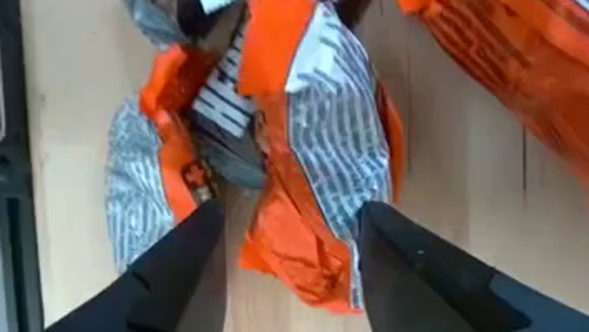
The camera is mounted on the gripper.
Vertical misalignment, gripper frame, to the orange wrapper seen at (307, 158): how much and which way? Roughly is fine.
16 millimeters up.
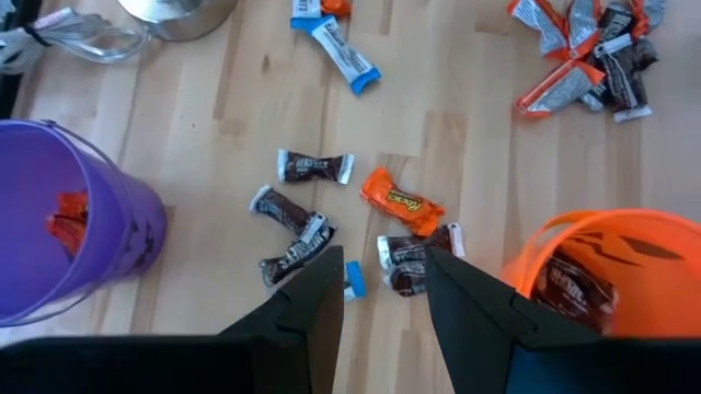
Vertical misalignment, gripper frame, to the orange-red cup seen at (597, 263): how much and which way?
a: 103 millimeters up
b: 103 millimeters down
b: 103 millimeters down
